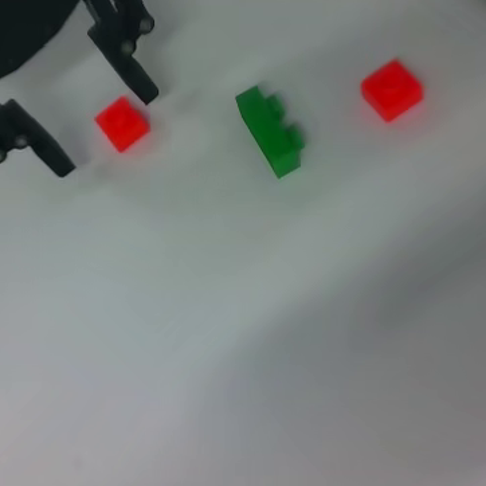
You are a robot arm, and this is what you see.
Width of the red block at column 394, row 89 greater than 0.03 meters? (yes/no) no
